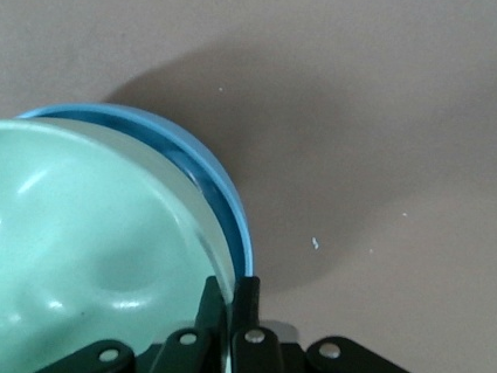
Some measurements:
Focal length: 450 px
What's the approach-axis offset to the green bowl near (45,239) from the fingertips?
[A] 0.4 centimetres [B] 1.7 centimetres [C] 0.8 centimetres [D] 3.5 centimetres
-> D
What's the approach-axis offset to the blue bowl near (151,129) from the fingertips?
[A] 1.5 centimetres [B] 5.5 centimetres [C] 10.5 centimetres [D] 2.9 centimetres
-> D
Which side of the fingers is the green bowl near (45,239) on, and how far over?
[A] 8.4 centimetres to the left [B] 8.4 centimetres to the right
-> A
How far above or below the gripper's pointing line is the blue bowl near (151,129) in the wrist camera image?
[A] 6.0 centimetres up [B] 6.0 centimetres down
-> A
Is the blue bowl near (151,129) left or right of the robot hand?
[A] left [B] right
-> A
